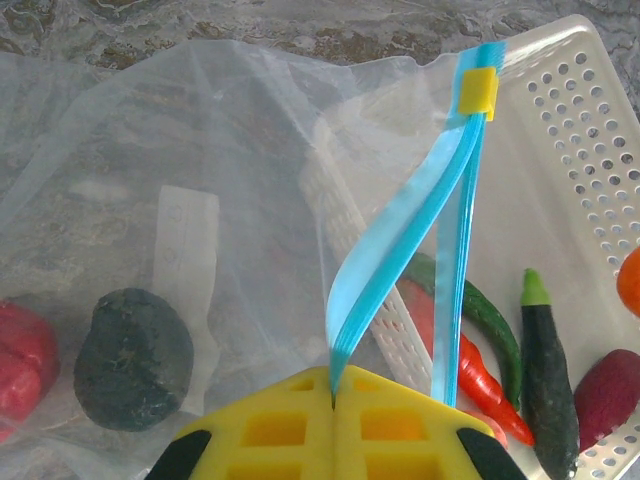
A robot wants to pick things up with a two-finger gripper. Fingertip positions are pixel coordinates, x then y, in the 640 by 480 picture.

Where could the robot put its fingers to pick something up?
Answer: [[75, 313], [205, 393]]

